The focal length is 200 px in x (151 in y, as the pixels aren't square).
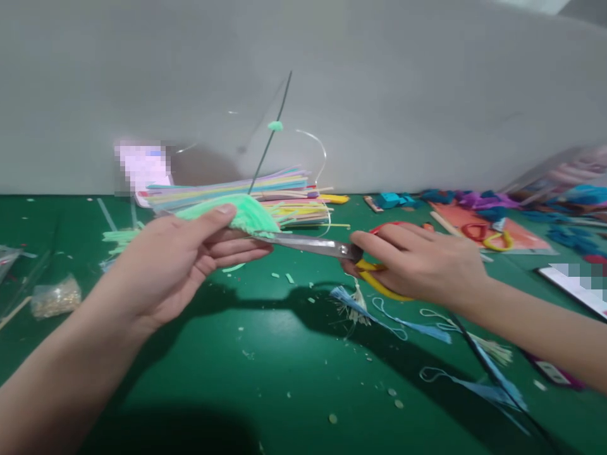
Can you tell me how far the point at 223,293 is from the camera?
0.283 m

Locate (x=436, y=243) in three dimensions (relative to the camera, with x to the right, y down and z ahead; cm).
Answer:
(10.6, 1.8, 18.4)

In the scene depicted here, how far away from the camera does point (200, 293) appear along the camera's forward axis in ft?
0.897

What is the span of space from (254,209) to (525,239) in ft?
2.367

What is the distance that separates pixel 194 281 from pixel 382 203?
53.2cm

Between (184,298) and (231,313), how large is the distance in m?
0.161

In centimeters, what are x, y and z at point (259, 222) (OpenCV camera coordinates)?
(-3.9, -0.6, 17.0)

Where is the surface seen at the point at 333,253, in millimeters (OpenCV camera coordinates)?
(26, 33, 193)

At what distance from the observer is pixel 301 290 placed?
323mm

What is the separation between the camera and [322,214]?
42.0 cm

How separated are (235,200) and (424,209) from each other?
59.0 cm

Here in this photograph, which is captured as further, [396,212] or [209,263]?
[396,212]

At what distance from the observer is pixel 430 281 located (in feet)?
0.584

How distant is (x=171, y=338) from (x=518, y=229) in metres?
0.830

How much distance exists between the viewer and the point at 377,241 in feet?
0.618

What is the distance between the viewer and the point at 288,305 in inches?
11.68

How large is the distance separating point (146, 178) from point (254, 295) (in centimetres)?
34.3

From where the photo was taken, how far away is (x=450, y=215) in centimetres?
60.9

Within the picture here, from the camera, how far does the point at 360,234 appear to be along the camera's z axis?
19.8 cm
